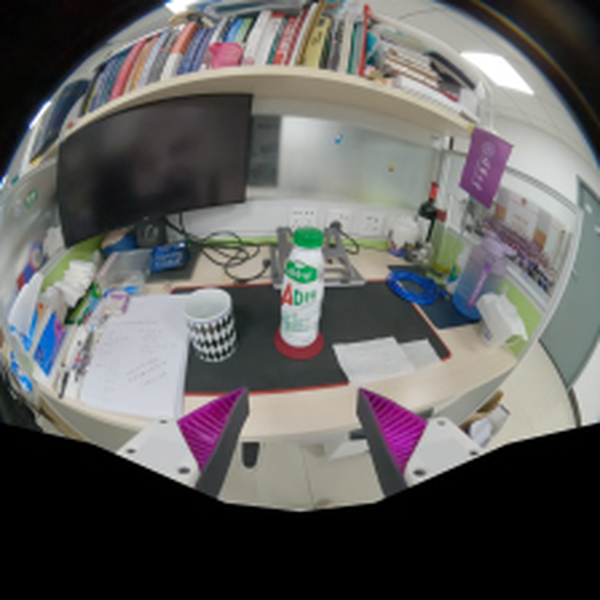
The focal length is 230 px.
How far away does the checkered cup at (212, 330) sit from the point where this was shot? I'd estimate 32.5 cm.
Which is the more faraway one, the cluttered bench at (322, 403) or the point at (387, 271)? Looks like the point at (387, 271).
At which pixel can you see an upright bottle, and how far away, in cm? (304, 293), 34.1 cm
Looking at this photo, what's the depth of the point at (199, 162)? Around 47.1 cm.
